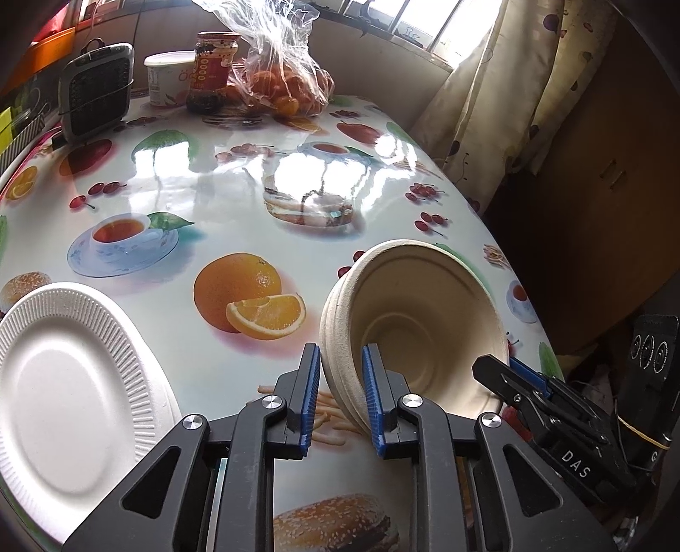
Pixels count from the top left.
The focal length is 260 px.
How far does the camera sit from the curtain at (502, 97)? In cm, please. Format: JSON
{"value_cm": 37.8}
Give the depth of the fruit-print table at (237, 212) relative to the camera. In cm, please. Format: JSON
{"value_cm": 21.2}
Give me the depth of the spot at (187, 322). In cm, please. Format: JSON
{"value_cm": 14.9}
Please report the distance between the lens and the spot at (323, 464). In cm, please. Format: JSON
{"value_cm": 13.1}
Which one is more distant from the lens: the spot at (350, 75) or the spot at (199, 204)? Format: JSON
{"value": "spot at (350, 75)"}
